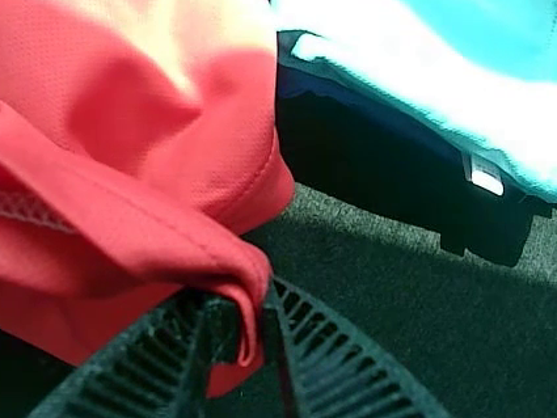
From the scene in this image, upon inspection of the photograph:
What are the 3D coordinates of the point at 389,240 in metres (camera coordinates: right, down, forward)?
(0.051, 0.014, 0.272)

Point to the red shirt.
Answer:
(51, 85)

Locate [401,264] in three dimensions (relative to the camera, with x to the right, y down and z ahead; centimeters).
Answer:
(5.6, 2.5, 27.2)

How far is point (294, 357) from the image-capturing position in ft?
0.344

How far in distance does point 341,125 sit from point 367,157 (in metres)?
0.019

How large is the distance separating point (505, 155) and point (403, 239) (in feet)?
0.192

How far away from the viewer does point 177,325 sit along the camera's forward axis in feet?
0.376

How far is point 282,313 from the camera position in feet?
0.393

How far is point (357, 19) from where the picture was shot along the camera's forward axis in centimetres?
23.5

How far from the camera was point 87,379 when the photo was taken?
0.095 metres

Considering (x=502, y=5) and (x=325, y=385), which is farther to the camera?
(x=502, y=5)

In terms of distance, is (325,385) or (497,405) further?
(497,405)

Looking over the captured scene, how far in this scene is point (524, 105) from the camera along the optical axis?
0.837 feet

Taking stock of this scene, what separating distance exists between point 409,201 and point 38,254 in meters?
0.184

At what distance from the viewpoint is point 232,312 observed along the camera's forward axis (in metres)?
0.125

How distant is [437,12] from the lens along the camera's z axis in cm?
25.3

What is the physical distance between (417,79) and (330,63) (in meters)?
0.038
